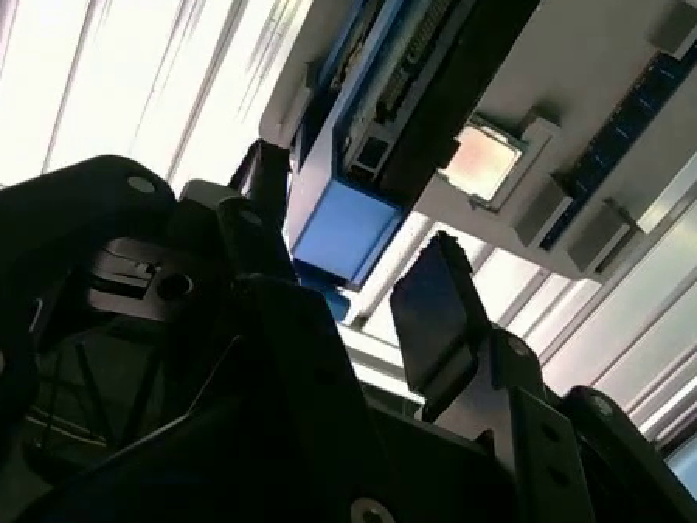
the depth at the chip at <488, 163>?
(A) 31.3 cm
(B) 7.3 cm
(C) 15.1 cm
A
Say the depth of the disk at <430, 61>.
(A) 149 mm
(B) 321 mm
A
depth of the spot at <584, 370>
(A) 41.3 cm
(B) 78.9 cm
A
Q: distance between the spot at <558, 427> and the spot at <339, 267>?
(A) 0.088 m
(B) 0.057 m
A
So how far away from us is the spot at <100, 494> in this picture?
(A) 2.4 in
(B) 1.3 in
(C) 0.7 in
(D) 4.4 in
A
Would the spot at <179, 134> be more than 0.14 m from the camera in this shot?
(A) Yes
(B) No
A
